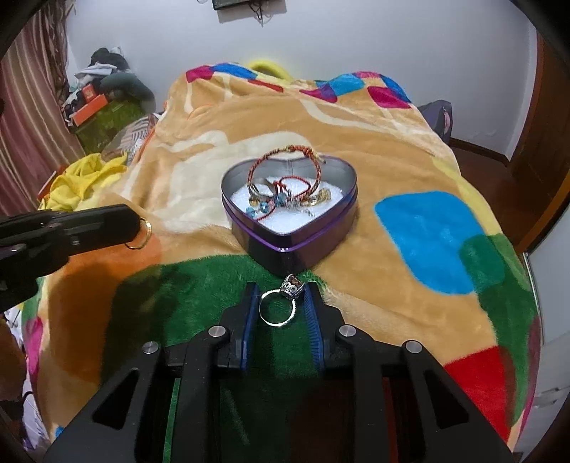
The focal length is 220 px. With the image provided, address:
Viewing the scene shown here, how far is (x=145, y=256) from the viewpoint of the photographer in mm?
160

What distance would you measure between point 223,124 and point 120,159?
51.3 cm

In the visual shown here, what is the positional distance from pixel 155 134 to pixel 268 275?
57.7cm

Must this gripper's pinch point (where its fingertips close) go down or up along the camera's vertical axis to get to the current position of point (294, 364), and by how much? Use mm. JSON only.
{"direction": "down", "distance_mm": 28}

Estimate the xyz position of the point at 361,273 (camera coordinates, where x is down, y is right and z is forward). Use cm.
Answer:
(2.3, 5.1, 12.5)

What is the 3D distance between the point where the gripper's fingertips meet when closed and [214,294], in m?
0.041

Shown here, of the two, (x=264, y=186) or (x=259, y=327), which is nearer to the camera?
(x=259, y=327)

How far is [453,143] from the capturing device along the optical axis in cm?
119.1

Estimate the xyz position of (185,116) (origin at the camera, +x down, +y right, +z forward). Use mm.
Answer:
(-308, -239, 475)

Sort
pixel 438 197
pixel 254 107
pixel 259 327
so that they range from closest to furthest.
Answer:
pixel 259 327, pixel 438 197, pixel 254 107

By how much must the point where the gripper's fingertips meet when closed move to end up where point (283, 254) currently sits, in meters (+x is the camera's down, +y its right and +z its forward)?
(-0.027, 0.002, -0.012)

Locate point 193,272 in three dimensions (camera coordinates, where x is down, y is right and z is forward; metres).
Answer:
(0.026, -0.058, 0.145)

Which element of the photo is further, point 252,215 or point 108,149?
point 108,149

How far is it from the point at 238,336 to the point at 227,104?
33.1 cm

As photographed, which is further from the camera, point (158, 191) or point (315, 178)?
point (158, 191)

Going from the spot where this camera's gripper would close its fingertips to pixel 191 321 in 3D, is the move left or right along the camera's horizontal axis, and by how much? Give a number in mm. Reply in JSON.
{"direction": "left", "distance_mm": 54}

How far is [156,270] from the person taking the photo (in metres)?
0.149

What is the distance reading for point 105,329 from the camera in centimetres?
10.6

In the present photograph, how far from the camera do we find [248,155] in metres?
0.239

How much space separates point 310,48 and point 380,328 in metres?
1.449

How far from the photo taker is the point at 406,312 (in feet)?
0.328

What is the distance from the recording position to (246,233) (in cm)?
13.1

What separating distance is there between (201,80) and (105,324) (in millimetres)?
627

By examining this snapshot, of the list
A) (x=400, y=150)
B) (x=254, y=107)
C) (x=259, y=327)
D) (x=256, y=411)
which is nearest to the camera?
(x=256, y=411)

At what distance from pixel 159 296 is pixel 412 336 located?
0.159m

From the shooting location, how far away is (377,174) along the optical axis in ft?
0.611

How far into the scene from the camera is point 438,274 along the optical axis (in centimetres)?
11.3
